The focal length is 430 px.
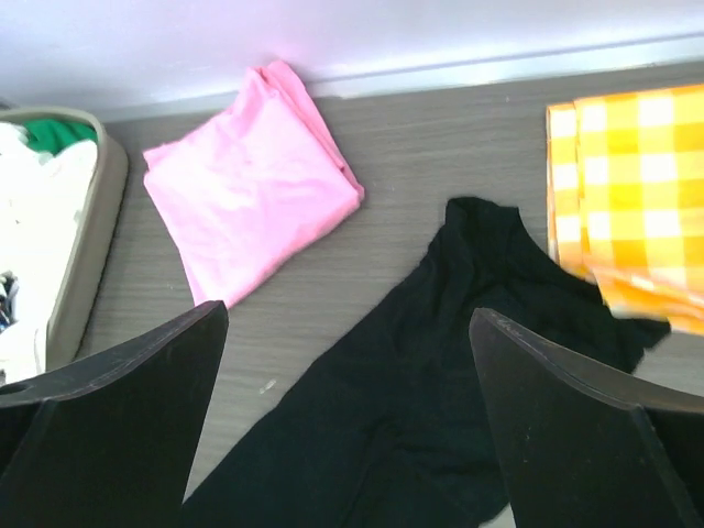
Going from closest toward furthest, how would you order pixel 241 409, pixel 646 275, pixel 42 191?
pixel 646 275 < pixel 241 409 < pixel 42 191

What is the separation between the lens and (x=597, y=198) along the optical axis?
379mm

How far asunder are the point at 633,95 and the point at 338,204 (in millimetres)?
286

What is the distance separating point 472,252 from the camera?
408 millimetres

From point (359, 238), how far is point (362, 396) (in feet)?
0.520

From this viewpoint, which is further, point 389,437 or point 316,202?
point 316,202

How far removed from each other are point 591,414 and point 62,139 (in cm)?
65.0

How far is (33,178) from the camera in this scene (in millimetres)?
550

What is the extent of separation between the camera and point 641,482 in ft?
0.206

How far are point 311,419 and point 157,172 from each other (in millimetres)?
341

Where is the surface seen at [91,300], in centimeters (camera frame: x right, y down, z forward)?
(-33.1, 4.7, 54.1)

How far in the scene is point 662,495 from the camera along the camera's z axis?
0.061 meters

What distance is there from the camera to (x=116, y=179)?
0.548 meters

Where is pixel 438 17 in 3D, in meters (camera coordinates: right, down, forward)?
(0.079, -0.231, 0.400)

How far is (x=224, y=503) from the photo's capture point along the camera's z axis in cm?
43.6

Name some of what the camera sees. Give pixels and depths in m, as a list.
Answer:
- shallow beige basket [94, 242]: 0.527 m
- orange-and-white checked cloth [633, 165]: 0.373 m
- large plain black cloth t-shirt [440, 418]: 0.388 m
- smaller bright pink cloth t-shirt [248, 187]: 0.474 m

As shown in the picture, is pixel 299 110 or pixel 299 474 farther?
pixel 299 110

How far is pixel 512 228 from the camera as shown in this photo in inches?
15.77
